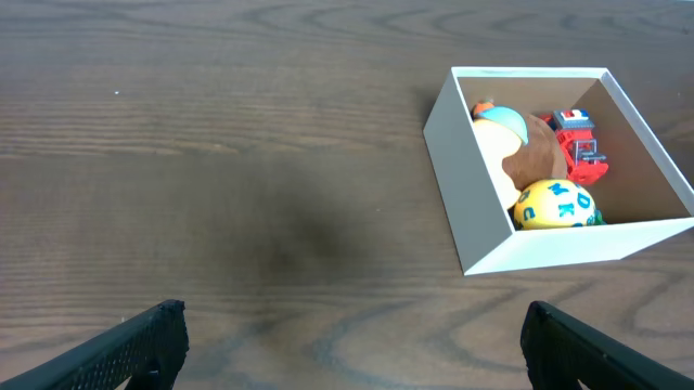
Ignoring sideways offset, the yellow ball is ahead of the fingertips along the gripper's pointing direction by two hundred seven millimetres.
Measured sideways from the fingers, the position of the yellow ball is one hundred eighty-four millimetres to the right.
